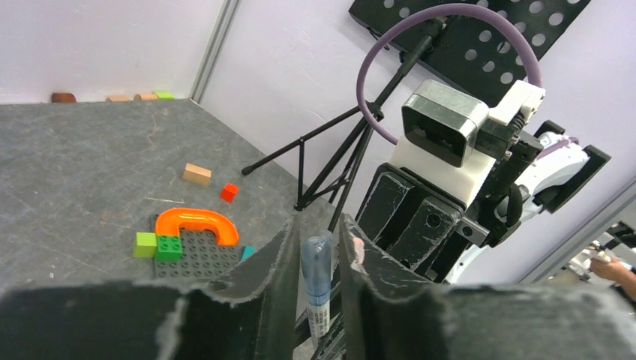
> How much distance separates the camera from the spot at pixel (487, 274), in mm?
805
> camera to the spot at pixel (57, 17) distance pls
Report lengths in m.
0.57
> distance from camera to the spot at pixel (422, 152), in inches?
8
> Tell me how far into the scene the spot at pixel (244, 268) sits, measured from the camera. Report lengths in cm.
9
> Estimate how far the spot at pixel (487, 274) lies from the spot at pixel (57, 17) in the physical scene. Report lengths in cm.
105
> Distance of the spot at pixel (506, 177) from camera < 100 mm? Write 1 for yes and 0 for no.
0
